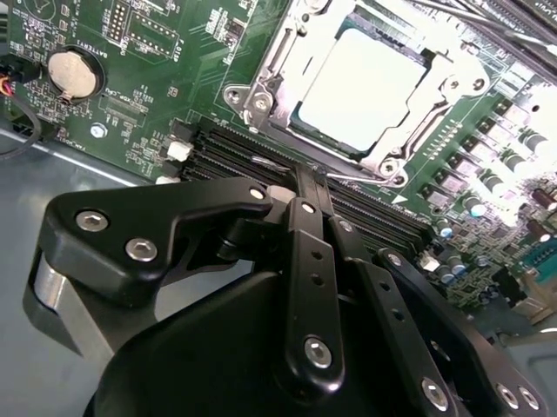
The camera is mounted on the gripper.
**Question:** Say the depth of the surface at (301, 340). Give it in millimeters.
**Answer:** 64mm

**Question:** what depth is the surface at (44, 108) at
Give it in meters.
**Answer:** 0.163m

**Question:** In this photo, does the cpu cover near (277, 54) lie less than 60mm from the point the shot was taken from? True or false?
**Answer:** false

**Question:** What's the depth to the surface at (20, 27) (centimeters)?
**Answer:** 14.3cm

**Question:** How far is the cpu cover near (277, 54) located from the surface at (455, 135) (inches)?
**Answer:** 3.7in

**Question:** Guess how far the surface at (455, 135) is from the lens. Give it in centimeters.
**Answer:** 16.6cm

